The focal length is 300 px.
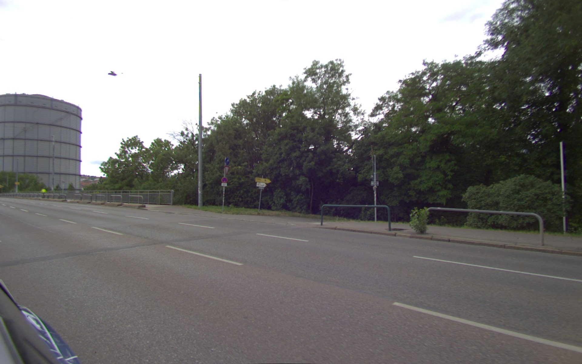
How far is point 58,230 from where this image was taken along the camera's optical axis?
440 inches

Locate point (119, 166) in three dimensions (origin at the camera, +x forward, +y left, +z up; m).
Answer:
(38.82, 21.40, 1.85)

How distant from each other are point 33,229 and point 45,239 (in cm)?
354

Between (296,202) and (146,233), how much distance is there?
15.9m

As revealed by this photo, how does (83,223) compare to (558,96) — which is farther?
(558,96)

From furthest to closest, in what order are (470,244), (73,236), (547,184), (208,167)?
1. (208,167)
2. (547,184)
3. (73,236)
4. (470,244)

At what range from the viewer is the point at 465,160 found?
22.8 metres

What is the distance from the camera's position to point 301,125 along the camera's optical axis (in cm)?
2456

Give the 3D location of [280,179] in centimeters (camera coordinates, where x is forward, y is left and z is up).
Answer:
(2664, 56, 12)

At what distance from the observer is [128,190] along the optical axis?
3759 cm

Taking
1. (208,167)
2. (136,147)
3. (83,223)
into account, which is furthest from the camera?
(136,147)

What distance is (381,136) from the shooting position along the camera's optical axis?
73.0 feet

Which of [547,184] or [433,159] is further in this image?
[433,159]

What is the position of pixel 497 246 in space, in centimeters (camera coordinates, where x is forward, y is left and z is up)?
(824, -575, -174)

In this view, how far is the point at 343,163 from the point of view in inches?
923

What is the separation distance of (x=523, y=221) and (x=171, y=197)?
2417 centimetres

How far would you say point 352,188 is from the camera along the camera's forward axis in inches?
1095

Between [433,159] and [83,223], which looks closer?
[83,223]

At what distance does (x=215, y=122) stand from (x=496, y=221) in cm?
2675

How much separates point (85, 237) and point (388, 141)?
19574mm

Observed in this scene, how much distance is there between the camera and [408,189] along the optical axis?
74.4ft

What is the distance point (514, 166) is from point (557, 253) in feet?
48.0

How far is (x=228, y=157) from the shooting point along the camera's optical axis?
1077 inches
